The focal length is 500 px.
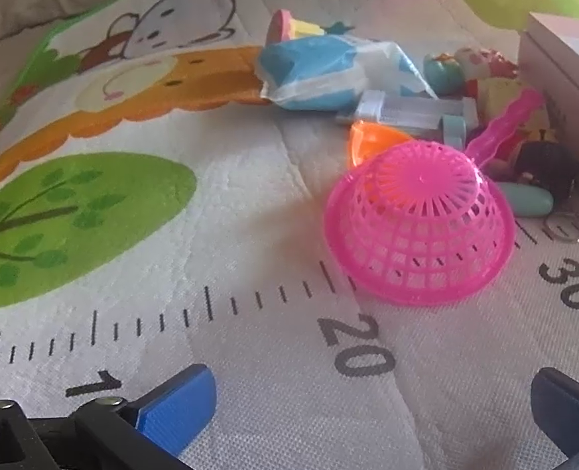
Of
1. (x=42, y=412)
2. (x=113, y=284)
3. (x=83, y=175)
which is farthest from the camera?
(x=83, y=175)

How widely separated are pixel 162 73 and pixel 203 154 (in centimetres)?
18.4

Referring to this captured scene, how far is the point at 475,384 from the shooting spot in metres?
0.16

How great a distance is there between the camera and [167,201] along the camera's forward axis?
0.26m

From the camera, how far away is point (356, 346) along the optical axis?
174 millimetres

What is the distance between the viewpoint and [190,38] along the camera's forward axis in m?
0.61

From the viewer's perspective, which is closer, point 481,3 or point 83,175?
point 83,175

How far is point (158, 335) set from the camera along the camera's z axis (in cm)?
18.4

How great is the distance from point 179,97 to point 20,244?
18.3 centimetres

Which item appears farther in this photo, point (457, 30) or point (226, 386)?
point (457, 30)

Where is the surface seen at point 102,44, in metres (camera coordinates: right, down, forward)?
(-0.293, -0.285, 0.681)

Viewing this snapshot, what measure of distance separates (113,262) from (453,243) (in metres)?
0.15

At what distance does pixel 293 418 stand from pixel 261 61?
24.3 cm

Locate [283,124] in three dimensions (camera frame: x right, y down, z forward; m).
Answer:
(-0.005, -0.073, 0.324)

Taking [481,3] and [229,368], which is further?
[481,3]

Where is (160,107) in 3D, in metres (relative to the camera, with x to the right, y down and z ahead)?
(-0.100, -0.096, 0.362)

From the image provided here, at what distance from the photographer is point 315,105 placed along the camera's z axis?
31.2 centimetres

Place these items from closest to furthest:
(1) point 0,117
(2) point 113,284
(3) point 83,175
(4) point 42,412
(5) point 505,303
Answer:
1. (4) point 42,412
2. (5) point 505,303
3. (2) point 113,284
4. (3) point 83,175
5. (1) point 0,117

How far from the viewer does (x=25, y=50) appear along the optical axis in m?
0.91

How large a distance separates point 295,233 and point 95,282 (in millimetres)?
95

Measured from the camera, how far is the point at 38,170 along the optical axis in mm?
307

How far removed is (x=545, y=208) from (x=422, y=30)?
354 mm

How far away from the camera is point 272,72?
309 mm
